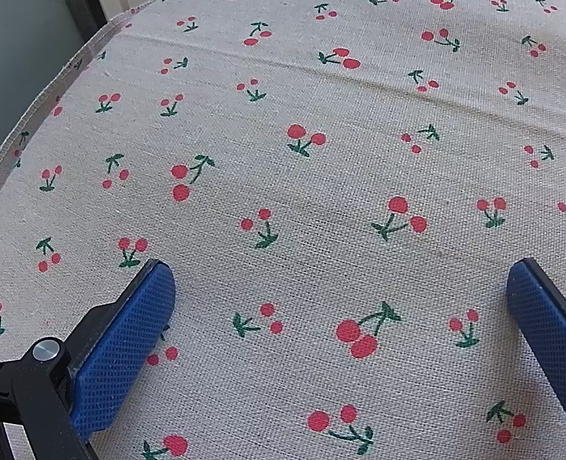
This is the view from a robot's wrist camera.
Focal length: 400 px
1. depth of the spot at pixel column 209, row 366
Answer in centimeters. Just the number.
10
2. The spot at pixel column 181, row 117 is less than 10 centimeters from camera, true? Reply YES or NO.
NO.
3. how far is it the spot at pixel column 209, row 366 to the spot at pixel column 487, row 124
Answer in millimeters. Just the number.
116
